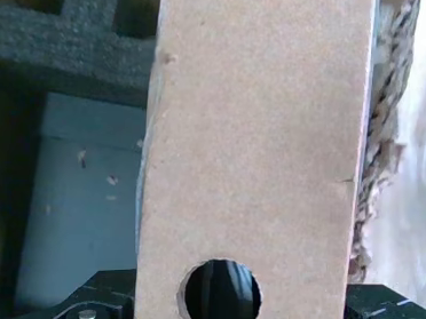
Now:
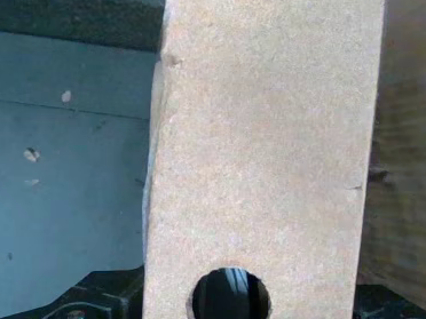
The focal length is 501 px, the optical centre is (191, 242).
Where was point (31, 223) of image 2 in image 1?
[108, 227]
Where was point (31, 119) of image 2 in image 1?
[115, 157]
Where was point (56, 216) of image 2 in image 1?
[125, 223]
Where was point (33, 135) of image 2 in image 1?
[115, 168]
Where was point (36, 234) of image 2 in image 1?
[110, 235]
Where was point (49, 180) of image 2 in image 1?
[123, 198]
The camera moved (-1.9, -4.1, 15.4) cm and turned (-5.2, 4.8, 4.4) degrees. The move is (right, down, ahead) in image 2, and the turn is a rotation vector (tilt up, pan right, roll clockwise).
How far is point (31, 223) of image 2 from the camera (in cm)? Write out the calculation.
Same point in image 1: (108, 227)
Lens distortion: small
Corrected for the turn = (108, 227) rotated by (5.2, -4.8, -4.4) degrees = (61, 189)
Shift in y = 189 - 223 = -34 px
Pixels from centre = 189 - 242 = -53 px
Depth = (focal length · move down - pixels from centre · move ahead) / shift = (501 · (-4.1) - (-53) · 15.4) / (-34) = (-2054.1 - (-816.2)) / (-34) = -1237.9 / (-34) = 36.4 cm
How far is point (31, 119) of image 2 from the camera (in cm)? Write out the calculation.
Same point in image 1: (115, 157)
Lens distortion: small
Corrected for the turn = (115, 157) rotated by (5.2, -4.8, -4.4) degrees = (61, 115)
Shift in x = 61 - 31 = 30 px
Pixels from centre = 61 - 191 = -130 px
Depth = (focal length · move right - pixels from centre · move ahead) / shift = (501 · (-1.9) - (-130) · 15.4) / 30 = (-951.9 - (-2002)) / 30 = 1050.1 / 30 = 35.0 cm
